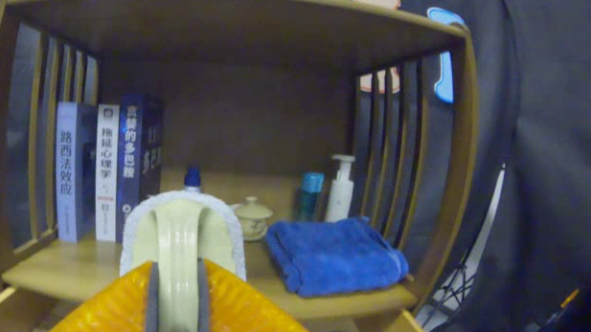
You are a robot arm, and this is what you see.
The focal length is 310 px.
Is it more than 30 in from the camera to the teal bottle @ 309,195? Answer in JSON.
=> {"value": false}
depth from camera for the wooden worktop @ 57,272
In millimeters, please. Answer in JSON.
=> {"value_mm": 292}
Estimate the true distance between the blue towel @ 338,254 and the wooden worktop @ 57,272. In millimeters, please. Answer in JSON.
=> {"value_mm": 370}
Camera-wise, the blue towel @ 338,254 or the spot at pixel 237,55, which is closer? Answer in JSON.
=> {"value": "blue towel @ 338,254"}
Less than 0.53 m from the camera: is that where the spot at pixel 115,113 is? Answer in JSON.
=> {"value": true}
